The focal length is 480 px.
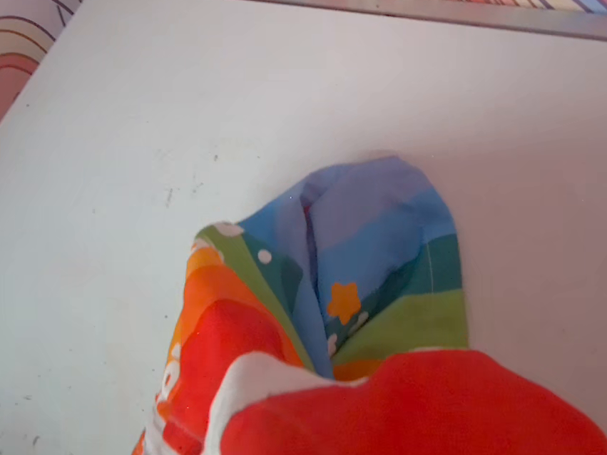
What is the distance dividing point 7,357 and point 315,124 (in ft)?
1.033

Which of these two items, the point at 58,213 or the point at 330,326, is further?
the point at 58,213

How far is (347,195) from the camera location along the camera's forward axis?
344 millimetres

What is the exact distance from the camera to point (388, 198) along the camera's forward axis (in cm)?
33.4

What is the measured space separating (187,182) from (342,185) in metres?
0.151

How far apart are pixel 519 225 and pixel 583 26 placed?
0.547 ft

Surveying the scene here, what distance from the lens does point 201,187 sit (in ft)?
1.376

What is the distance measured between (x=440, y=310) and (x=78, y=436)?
276 mm

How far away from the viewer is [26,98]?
57.8cm

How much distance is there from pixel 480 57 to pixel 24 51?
2.047 feet

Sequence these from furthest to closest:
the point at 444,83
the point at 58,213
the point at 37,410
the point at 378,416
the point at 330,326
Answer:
the point at 58,213, the point at 37,410, the point at 444,83, the point at 330,326, the point at 378,416

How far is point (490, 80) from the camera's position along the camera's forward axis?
34.2cm

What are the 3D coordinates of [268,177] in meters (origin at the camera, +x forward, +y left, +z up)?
(0.396, 0.027, 0.040)

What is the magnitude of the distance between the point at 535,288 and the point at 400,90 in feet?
0.567

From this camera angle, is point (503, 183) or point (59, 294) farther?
point (59, 294)

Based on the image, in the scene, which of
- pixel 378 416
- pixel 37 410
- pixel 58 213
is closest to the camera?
pixel 378 416

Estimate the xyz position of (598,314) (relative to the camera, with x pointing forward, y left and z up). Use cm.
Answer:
(26.8, -16.8, -4.5)

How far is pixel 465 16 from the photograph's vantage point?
0.386 meters

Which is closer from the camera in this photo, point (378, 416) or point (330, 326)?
point (378, 416)

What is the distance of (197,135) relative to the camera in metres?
0.444

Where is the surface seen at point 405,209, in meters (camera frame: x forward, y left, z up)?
(0.325, -0.070, 0.013)

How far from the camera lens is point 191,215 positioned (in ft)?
1.357

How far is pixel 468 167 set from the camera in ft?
1.074
